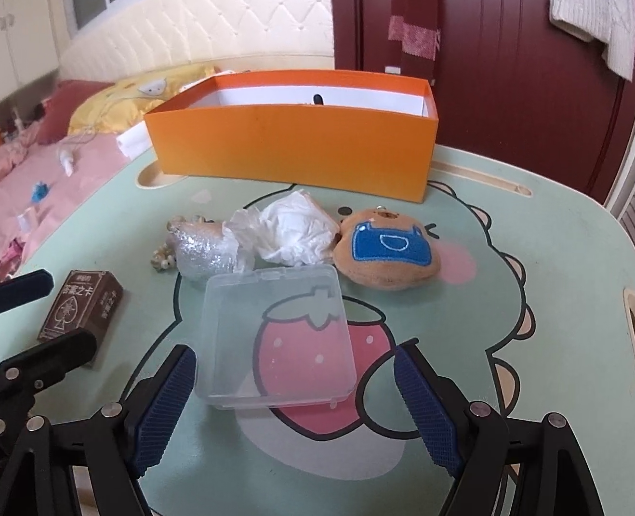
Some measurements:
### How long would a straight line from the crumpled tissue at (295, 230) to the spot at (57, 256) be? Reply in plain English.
The distance from the crumpled tissue at (295, 230) to the spot at (57, 256) is 8.7 inches.

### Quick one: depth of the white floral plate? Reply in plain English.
I can't spot any white floral plate.

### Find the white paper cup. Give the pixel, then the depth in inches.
I'd need a view that shows the white paper cup, and this one doesn't.

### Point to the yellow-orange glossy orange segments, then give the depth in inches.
I don't see the yellow-orange glossy orange segments anywhere in the frame.

